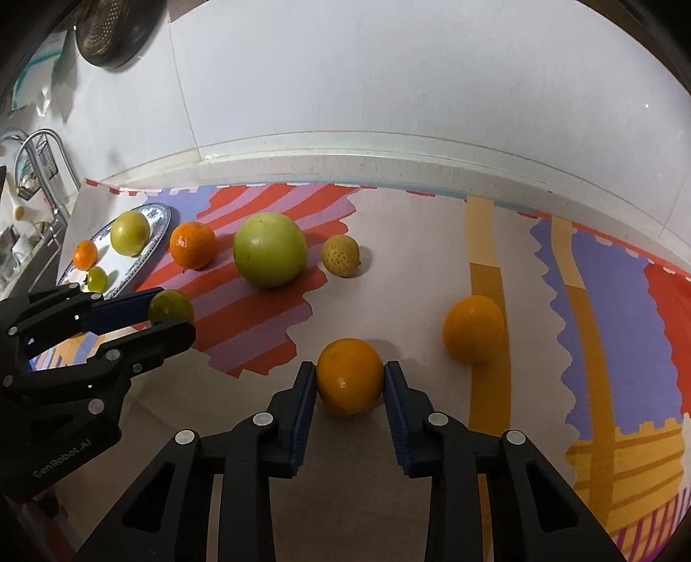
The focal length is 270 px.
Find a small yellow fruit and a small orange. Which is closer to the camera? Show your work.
Small yellow fruit: at (339, 252), depth ≈ 16.4 cm
Small orange: at (349, 365), depth ≈ 10.7 cm
Depths: 10.7 < 16.4
Closer to the camera: small orange
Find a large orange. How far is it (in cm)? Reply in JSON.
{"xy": [473, 324], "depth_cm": 11.8}
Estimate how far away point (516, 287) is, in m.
0.163
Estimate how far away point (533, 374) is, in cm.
12.2
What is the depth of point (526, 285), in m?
0.163
